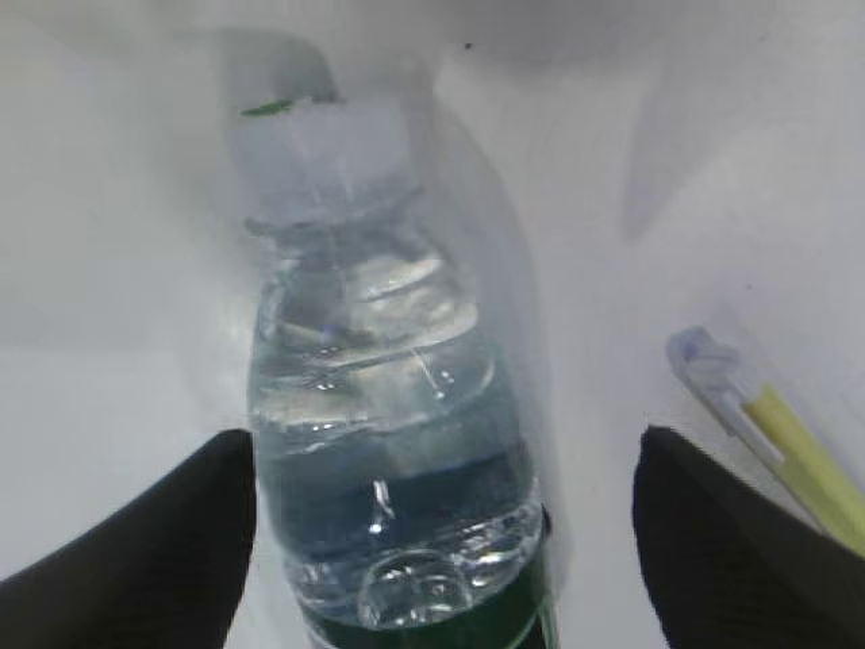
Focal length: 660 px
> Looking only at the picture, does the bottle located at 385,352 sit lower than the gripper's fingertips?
No
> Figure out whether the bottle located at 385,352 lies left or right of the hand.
Left
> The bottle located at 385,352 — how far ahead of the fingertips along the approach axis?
1.3 in
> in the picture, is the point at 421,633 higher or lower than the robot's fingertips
Lower
